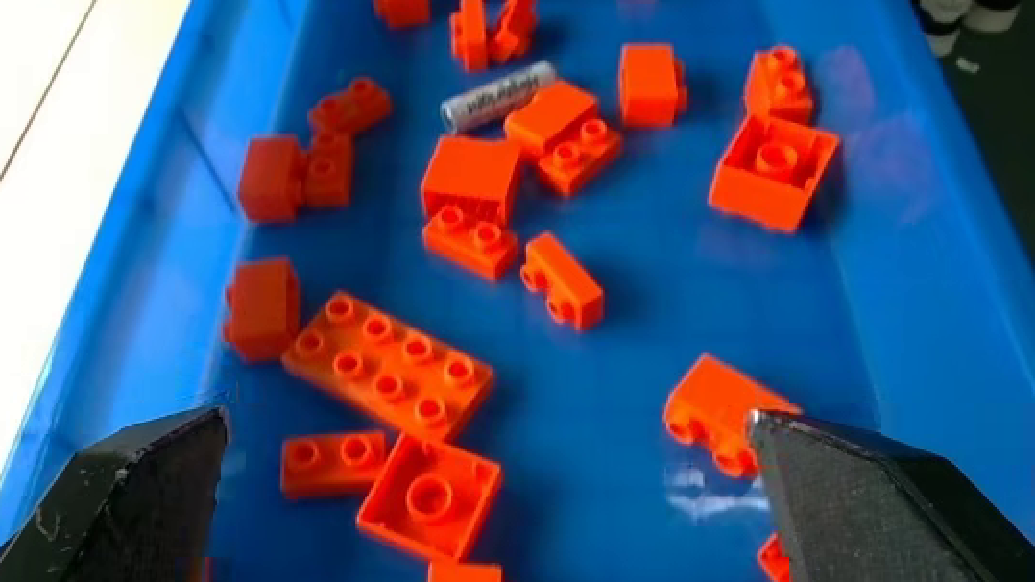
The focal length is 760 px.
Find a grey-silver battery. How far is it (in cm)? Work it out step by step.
Pixel: (482, 104)
Endpoints: (445, 121), (555, 76)
Span in pixels = √((555 - 445)² + (121 - 76)²) = 119 px
Real span ≈ 4.5 cm
Distance from the camera = focal length · real span / span in pixels = 760 · 4.5 / 119 = 28.7 cm
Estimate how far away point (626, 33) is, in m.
0.304
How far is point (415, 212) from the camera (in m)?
0.264
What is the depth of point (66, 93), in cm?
32.7
